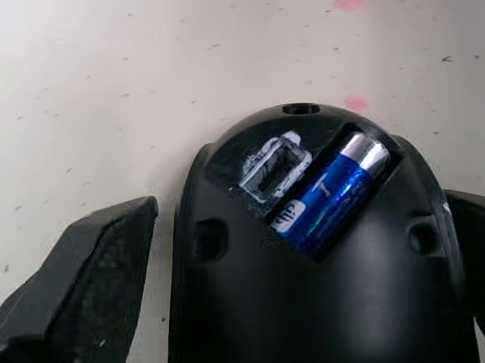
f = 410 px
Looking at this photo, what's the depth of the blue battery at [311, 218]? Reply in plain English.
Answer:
I'd say 8.4 cm.
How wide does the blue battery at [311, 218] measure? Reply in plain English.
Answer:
Close to 1.0 cm.
